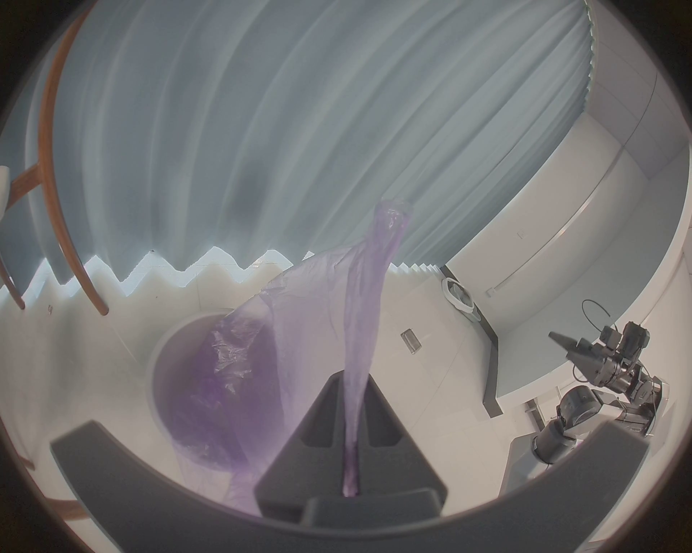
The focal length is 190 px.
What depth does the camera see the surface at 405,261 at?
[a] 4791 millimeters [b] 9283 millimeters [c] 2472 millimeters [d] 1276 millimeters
d
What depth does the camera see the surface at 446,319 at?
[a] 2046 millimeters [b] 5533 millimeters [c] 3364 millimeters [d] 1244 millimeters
d
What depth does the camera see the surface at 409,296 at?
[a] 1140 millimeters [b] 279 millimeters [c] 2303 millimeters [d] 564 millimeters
a
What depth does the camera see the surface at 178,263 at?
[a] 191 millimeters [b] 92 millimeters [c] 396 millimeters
c
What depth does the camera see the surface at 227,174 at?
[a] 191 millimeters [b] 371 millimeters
b
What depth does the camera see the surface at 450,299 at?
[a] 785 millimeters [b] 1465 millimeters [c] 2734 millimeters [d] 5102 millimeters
b
